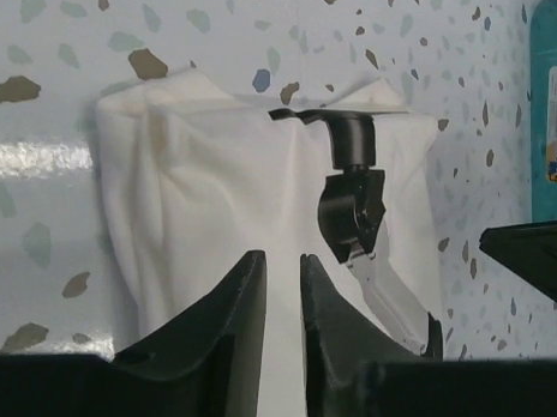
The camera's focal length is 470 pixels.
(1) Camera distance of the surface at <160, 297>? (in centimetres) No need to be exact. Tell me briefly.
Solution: The distance between the lens and the surface at <160, 297> is 23 cm.
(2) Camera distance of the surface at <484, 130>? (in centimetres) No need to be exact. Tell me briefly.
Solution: The distance between the lens and the surface at <484, 130> is 45 cm.
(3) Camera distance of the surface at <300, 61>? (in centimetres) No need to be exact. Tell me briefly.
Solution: The distance between the lens and the surface at <300, 61> is 30 cm.
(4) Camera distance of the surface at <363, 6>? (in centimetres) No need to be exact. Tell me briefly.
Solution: The distance between the lens and the surface at <363, 6> is 33 cm.
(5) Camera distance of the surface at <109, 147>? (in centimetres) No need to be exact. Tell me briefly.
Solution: The distance between the lens and the surface at <109, 147> is 22 cm.
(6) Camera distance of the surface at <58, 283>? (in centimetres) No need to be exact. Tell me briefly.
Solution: The distance between the lens and the surface at <58, 283> is 22 cm.
